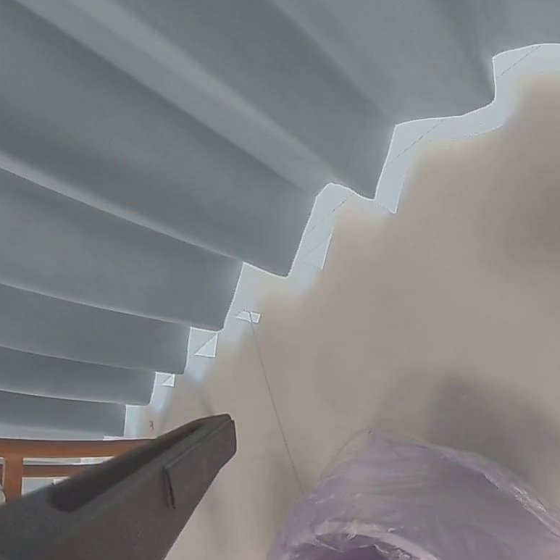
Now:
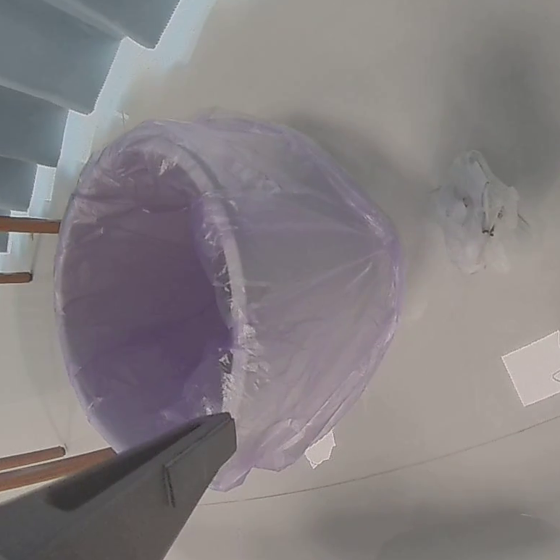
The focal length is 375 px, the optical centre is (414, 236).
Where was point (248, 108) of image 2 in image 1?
[404, 355]
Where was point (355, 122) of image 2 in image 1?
[524, 377]
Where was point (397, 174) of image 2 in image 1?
out of view
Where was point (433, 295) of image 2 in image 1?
out of view
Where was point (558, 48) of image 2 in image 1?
out of view
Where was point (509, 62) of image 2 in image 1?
out of view
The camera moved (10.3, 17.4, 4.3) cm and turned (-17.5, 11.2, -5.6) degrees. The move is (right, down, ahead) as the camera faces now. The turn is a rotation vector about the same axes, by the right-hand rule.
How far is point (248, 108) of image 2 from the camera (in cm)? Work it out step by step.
Same point in image 1: (404, 355)
Lens distortion: too large to triangulate
Depth ≈ 47.1 cm
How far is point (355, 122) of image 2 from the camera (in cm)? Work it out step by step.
Same point in image 1: (524, 377)
Lens distortion: too large to triangulate
Depth ≈ 43.2 cm
